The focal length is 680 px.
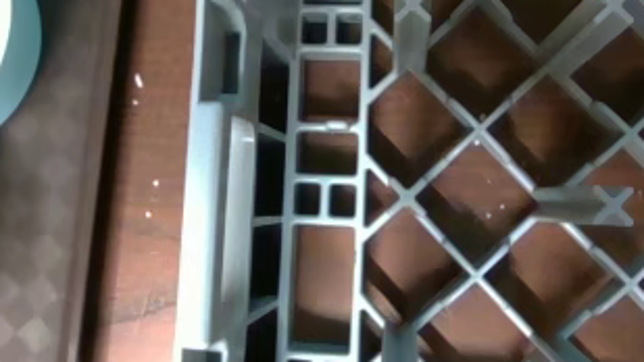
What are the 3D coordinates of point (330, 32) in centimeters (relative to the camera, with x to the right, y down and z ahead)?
(0.3, -5.9, 26.4)

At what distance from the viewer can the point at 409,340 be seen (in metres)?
0.25

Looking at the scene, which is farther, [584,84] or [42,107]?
[42,107]

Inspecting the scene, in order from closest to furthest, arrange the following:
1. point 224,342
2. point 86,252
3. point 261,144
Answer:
point 224,342 → point 261,144 → point 86,252

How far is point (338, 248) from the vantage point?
0.27 m

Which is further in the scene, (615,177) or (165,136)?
(165,136)

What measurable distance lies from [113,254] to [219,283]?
116 millimetres

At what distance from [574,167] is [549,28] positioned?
0.06m

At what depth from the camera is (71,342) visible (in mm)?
283

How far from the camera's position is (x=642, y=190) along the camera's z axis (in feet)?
0.85

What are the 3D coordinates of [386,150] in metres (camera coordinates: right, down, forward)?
(0.026, -0.013, 0.274)

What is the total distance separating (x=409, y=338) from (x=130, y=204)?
0.13 m

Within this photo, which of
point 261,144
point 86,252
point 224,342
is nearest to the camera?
point 224,342

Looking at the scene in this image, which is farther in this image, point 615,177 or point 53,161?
point 53,161

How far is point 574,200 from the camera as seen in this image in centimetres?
19.9

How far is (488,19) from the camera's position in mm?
270

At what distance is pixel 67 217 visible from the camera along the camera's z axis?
0.947ft

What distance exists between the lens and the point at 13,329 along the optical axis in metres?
0.29

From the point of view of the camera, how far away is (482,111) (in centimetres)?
27.0

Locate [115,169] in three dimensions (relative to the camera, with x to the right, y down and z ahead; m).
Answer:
(-0.089, -0.005, 0.289)

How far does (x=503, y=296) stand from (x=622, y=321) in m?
0.05

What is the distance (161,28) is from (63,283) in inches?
4.61

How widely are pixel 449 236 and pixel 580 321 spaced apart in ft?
0.19
